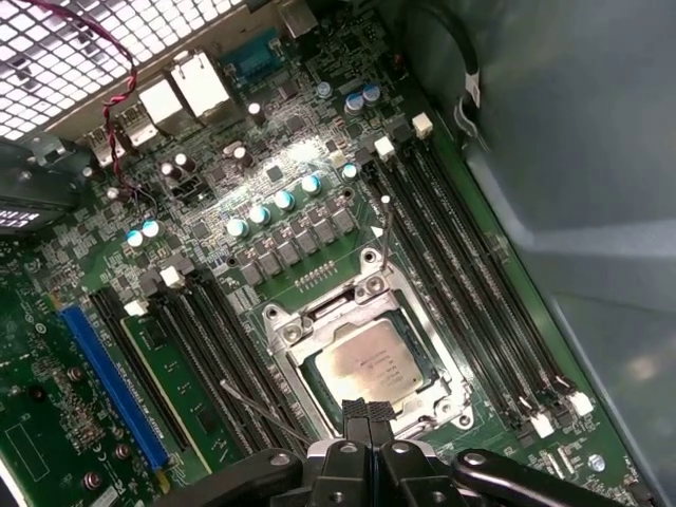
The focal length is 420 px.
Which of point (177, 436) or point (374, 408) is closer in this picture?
point (374, 408)

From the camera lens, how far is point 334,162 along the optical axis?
206 mm

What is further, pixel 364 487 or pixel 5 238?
pixel 5 238

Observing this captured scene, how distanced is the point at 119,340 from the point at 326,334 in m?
0.100

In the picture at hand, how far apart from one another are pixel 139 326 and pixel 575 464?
22.3 cm

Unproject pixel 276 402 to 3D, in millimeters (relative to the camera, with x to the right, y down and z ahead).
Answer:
(-31, 71, 206)

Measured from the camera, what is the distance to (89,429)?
17.8cm

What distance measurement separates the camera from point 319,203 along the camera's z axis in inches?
8.15

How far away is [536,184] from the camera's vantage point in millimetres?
166

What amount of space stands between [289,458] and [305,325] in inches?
4.11

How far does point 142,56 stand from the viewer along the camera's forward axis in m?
0.166

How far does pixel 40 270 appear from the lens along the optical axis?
8.28 inches

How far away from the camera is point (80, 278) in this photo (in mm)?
210

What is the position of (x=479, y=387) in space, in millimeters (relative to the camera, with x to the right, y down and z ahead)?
(70, 64, 208)

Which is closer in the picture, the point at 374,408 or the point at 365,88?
the point at 374,408

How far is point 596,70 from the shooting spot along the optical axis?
0.349 feet

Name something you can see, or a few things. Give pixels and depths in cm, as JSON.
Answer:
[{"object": "cpu cover", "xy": [283, 331], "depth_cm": 20.3}]

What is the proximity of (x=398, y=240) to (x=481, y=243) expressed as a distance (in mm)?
40
